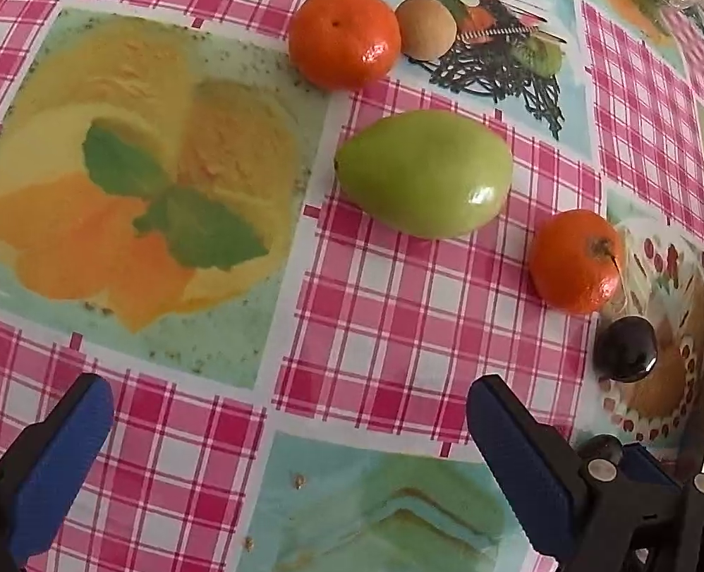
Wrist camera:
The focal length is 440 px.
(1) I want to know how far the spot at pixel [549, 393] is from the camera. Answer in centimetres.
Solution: That's 15.4 cm.
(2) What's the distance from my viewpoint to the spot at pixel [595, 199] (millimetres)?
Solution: The camera is 173 mm from the spot at pixel [595, 199].
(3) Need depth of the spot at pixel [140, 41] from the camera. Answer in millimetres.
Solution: That's 124 mm.
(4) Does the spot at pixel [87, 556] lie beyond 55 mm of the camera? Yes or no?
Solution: yes
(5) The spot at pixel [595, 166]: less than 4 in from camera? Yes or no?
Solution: no
